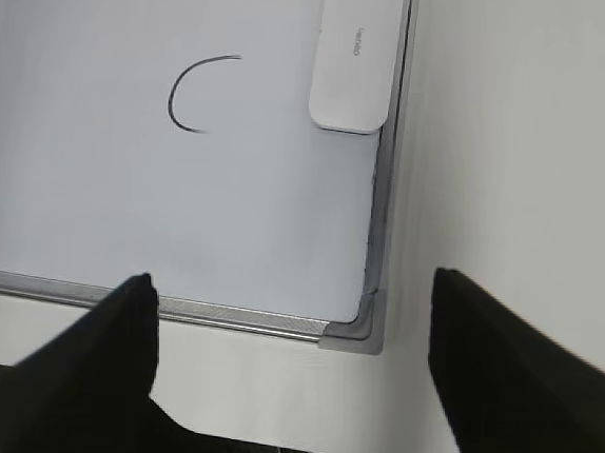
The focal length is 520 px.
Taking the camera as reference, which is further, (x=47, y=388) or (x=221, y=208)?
(x=221, y=208)

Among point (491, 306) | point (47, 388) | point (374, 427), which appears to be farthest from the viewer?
point (374, 427)

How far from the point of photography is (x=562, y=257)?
0.400 meters

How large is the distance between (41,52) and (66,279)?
194 millimetres

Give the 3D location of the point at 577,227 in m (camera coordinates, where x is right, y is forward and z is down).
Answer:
(0.210, 0.402, 0.000)

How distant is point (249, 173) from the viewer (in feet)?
1.351

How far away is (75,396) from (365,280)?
32.9cm

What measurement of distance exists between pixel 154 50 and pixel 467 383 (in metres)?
0.403

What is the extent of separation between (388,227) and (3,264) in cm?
30.5

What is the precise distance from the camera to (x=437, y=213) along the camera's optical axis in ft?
1.337

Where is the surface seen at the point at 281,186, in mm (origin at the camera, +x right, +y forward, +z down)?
(-16, 409, -31)

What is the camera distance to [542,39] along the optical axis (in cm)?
41.8

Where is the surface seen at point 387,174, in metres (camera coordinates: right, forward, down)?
(0.067, 0.407, -0.041)

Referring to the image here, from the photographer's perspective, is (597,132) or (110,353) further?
(597,132)

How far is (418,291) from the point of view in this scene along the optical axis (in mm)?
402

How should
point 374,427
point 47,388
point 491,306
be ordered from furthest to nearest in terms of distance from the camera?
point 374,427, point 491,306, point 47,388

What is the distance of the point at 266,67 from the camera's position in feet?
1.379

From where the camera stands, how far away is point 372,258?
400 millimetres

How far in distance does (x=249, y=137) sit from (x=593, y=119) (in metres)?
0.273

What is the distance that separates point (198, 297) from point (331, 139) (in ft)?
0.533

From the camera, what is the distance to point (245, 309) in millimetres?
401

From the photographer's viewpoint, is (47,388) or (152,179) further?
(152,179)

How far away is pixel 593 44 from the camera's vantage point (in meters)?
0.416
